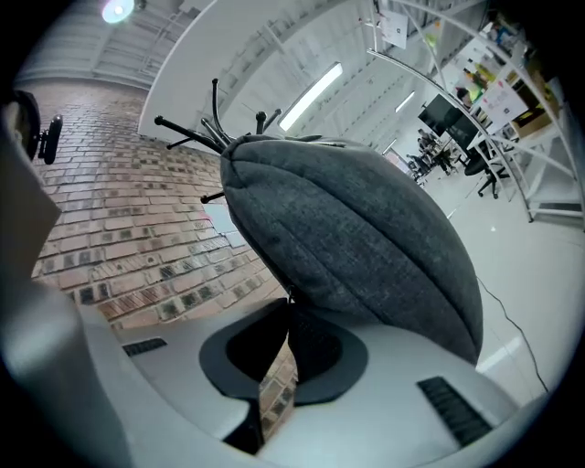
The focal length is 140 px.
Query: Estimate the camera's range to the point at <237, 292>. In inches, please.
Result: 20.3 inches
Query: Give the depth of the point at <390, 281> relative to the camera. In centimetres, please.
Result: 7.2 centimetres
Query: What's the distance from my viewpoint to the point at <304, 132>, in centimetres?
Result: 229.9 centimetres
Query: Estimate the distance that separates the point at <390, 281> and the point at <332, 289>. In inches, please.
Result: 1.6 inches
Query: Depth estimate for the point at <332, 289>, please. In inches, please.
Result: 3.7 inches
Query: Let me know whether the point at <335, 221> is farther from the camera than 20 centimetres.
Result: no
